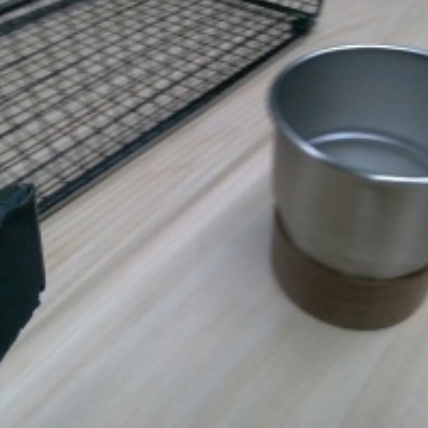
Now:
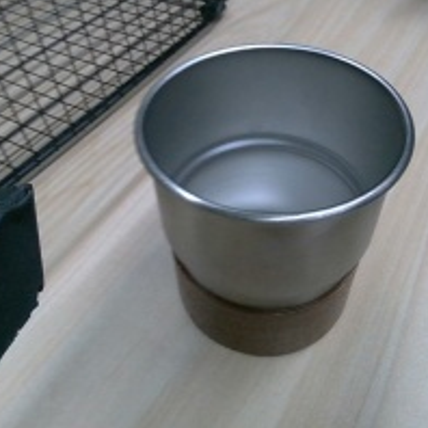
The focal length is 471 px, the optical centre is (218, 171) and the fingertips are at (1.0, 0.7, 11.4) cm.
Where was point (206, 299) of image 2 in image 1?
[306, 264]
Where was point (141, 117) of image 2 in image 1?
[275, 92]
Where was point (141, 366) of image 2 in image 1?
[235, 324]
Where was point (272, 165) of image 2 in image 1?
[370, 159]
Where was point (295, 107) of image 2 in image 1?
[399, 105]
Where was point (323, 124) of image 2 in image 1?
[424, 123]
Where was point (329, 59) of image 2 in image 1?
out of view
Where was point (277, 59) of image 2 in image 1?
[390, 59]
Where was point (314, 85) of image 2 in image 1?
[420, 86]
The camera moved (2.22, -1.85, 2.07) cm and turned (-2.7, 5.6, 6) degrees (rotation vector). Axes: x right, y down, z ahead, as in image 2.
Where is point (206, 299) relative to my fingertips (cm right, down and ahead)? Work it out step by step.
In image 1: (306, 264)
Lens distortion: small
Without the rotation = (306, 264) rotated by (2.7, -5.6, -6) degrees = (266, 233)
Shift in y = 233 - 299 = -66 px
Pixels from centre = 233 - 171 = 62 px
Depth = (focal length * move down - pixels from centre * move ahead) / shift = (471 * (-1.85) - 62 * 2.07) / (-66) = (-871.35 - 128.34) / (-66) = -999.69 / (-66) = 15.1 cm
Right of the camera = (x - centre x) * depth / focal length = (206 - 218) * 15.1 / 471 = -0.4 cm
Down from the camera = (y - centre y) * depth / focal length = (299 - 171) * 15.1 / 471 = 4.1 cm
Offset = (right, down, depth) - fingertips = (-0.4, 4.1, 15.1) - (1.0, 0.7, 11.4) = (-1.4, 3.4, 3.7) cm
Would the fingertips close on that exact spot? no
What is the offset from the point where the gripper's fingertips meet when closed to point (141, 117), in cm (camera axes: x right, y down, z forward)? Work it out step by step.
In image 1: (275, 92)
Lens distortion: small
Without the rotation = (275, 92) rotated by (2.7, -5.6, -6) degrees = (219, 66)
Shift in x = 219 - 141 = 78 px
Pixels from centre = 219 - 218 = 1 px
Depth = (focal length * move right - pixels from centre * move ahead) / shift = (471 * 2.22 - 1 * 2.07) / 78 = (1045.62 - 2.07) / 78 = 1043.55 / 78 = 13.4 cm
Right of the camera = (x - centre x) * depth / focal length = (141 - 218) * 13.4 / 471 = -2.2 cm
Down from the camera = (y - centre y) * depth / focal length = (117 - 171) * 13.4 / 471 = -1.5 cm
Offset = (right, down, depth) - fingertips = (-2.2, -1.5, 13.4) - (1.0, 0.7, 11.4) = (-3.2, -2.2, 2.0) cm
Would the fingertips close on that exact spot? no
